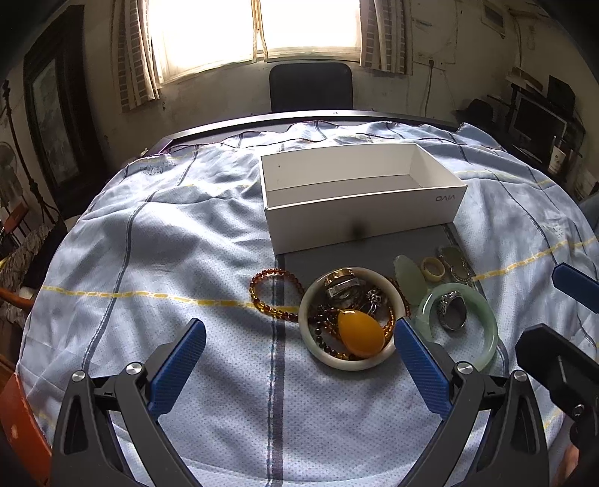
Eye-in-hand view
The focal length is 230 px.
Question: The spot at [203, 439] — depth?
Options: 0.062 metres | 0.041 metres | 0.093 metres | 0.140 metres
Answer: 0.093 metres

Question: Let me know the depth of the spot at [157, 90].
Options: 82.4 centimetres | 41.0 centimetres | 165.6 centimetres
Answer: 82.4 centimetres

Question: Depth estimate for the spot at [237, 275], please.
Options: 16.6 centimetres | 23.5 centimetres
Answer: 16.6 centimetres

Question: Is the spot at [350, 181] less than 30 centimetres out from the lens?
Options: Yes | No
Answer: Yes

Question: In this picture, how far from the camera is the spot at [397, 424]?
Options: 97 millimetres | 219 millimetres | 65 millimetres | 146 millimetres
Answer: 97 millimetres

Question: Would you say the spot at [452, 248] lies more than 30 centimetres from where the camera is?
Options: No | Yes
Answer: No

